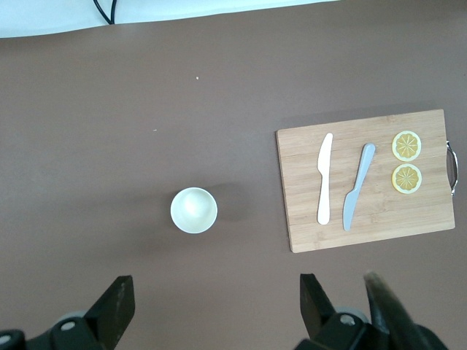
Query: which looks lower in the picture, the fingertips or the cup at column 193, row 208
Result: the fingertips
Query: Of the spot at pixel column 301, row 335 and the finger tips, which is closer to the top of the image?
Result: the finger tips
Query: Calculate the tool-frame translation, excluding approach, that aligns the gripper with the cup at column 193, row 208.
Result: 0.064 m left, 0.044 m down
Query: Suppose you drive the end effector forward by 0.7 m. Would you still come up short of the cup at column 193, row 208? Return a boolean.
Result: false
